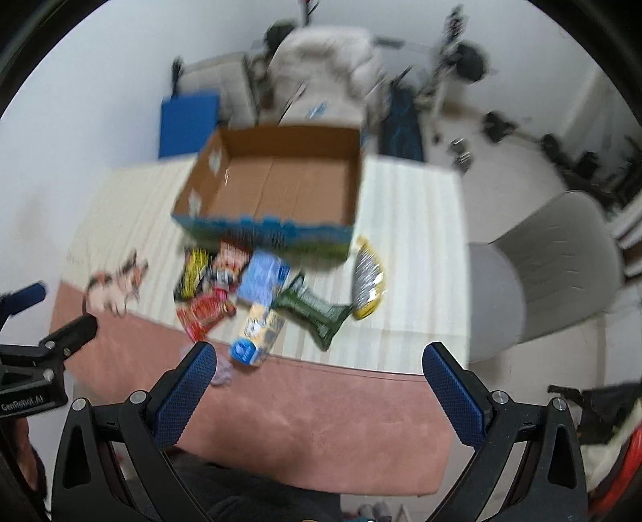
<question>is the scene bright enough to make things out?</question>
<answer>yeah, the room is well lit and the table is easy to see.</answer>
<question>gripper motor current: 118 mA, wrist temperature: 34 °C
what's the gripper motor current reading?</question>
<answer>the gripper motor current is 118 mA.</answer>
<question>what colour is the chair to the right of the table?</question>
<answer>the chair is grey.</answer>
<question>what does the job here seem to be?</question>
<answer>packing snacks into a cardboard box</answer>
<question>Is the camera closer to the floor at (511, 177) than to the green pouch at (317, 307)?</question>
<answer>No.</answer>
